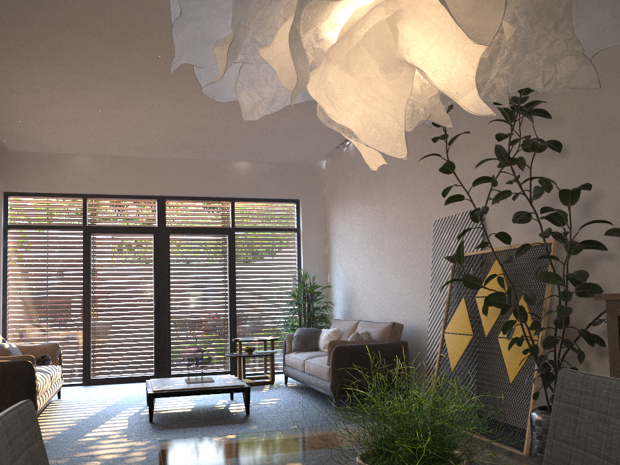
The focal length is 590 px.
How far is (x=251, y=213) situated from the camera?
9.91 meters

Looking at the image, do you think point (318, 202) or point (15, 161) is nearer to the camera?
point (15, 161)

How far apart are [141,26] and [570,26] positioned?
4275mm

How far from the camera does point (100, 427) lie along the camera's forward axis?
568cm

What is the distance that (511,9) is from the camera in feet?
4.40

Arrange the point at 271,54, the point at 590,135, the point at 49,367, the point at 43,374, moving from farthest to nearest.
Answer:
1. the point at 49,367
2. the point at 43,374
3. the point at 590,135
4. the point at 271,54

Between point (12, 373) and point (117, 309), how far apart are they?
3.69m

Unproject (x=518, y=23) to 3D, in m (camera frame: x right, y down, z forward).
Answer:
(0.47, -0.47, 1.37)

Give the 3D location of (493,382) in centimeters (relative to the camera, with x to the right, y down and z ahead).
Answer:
(168, 137, 537)

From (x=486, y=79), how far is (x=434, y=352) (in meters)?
4.97

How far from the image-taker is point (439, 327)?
20.0ft

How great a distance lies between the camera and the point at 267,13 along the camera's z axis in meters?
1.31

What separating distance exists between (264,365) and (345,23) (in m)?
8.50

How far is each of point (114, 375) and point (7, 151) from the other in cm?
370

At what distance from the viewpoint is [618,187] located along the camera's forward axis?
13.3 ft

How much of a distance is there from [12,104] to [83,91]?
0.96 metres

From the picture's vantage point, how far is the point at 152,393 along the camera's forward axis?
19.3ft

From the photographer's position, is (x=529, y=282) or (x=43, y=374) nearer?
(x=529, y=282)

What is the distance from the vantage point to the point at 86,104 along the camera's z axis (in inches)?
263

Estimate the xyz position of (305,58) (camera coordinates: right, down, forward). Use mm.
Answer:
(-9, -328, 1138)

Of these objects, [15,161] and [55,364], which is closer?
[55,364]

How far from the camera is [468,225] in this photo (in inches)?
228

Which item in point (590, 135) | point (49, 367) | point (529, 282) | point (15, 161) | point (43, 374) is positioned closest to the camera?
point (590, 135)
